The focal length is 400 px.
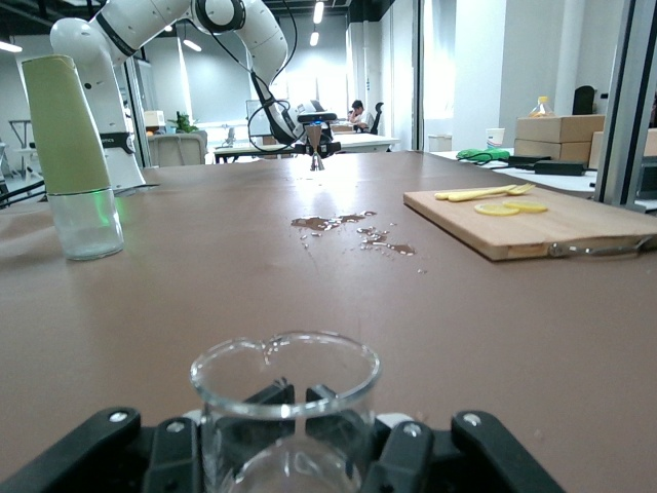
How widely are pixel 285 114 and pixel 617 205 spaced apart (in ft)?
2.592

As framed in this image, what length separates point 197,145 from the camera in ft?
8.572

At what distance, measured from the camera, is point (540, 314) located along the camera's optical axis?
0.984 ft

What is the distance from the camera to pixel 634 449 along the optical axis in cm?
17.8

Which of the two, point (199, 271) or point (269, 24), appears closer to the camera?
point (199, 271)

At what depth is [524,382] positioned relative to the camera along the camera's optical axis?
0.741 ft

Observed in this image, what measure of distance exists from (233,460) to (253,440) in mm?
14

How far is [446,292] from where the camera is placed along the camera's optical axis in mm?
349

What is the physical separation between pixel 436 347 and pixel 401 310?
0.058 m

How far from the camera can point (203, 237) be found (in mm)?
558

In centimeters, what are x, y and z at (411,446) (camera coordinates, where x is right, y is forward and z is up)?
(2.1, 10.5, -5.2)

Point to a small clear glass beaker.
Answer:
(284, 394)

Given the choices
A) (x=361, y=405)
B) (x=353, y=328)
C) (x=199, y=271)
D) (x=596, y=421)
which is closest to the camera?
(x=361, y=405)

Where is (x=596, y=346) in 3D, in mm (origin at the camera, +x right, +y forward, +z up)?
(173, 256, -64)

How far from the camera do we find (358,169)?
121.6 centimetres

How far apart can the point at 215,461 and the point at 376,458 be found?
4.7 cm

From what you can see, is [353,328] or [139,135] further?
[139,135]

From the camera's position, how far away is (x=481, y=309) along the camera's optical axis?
314mm
